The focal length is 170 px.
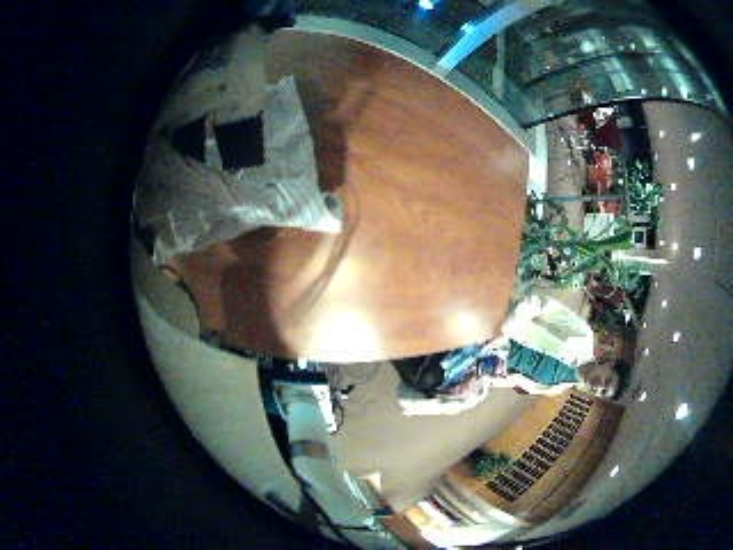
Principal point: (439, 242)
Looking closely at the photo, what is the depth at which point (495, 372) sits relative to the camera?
654mm

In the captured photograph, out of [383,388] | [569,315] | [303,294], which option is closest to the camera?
[303,294]

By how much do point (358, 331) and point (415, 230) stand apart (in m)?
0.204

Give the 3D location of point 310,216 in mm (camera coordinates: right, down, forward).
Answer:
(-177, -35, 199)

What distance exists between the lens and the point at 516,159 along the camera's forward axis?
0.461 meters

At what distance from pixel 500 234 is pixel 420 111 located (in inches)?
13.54

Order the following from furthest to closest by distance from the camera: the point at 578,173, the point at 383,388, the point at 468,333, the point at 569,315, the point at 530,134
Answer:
1. the point at 578,173
2. the point at 383,388
3. the point at 530,134
4. the point at 569,315
5. the point at 468,333

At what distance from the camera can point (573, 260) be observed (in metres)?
0.765

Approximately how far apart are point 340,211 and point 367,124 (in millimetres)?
155

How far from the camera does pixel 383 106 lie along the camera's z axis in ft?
0.815

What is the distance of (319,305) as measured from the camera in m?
0.223

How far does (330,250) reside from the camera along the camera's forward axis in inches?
9.07

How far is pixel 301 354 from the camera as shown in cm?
20.1

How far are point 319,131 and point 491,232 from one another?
40.6cm

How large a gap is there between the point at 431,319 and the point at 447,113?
444 mm

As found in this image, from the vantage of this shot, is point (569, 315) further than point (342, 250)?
Yes

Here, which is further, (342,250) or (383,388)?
(383,388)

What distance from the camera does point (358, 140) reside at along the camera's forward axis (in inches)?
9.28

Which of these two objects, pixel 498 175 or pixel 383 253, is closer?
pixel 383 253

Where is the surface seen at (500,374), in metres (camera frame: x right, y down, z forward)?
(0.291, 0.633, 0.665)

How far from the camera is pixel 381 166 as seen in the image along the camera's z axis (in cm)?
26.1

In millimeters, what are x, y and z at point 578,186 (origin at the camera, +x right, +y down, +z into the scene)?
(2959, -1178, 2929)

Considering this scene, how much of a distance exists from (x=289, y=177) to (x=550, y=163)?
308.5 cm
